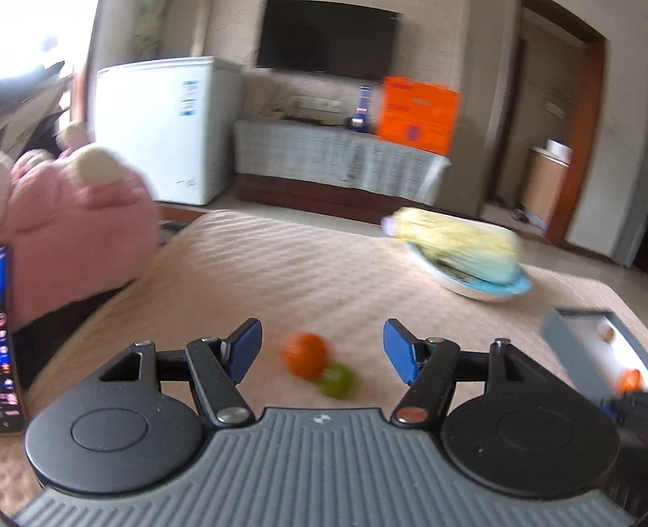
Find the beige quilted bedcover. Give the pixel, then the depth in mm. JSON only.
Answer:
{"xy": [284, 276], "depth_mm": 371}

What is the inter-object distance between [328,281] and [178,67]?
1581 mm

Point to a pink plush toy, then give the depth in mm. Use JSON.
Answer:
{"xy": [81, 219], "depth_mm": 221}

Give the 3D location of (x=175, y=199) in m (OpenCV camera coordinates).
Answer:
(-0.889, -0.329, 1.648)

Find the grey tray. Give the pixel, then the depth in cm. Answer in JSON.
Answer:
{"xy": [575, 345], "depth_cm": 25.0}

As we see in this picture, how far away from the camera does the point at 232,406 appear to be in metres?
0.063

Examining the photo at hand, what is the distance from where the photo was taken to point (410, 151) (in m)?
1.586

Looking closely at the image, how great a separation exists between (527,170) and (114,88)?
13.159ft

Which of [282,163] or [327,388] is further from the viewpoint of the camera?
[282,163]

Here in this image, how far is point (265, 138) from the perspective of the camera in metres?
1.667

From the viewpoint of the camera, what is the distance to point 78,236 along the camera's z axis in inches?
8.44

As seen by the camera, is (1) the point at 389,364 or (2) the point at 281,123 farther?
(2) the point at 281,123

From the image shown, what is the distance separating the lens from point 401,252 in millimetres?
480

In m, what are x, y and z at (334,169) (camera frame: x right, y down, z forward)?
(0.067, -0.485, 1.699)

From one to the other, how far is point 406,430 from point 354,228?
5.599ft

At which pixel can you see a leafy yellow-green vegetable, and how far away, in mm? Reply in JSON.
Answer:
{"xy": [458, 239], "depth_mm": 405}

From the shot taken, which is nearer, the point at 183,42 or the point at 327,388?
the point at 327,388

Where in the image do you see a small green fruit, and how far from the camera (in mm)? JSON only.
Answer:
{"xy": [336, 379], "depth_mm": 222}

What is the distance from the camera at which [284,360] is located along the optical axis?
254mm

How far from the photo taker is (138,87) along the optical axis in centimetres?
131.4

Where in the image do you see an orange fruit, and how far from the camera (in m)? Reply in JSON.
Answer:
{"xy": [305, 355], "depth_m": 0.232}

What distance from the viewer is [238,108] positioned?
184.6cm

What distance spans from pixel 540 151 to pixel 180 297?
3697mm
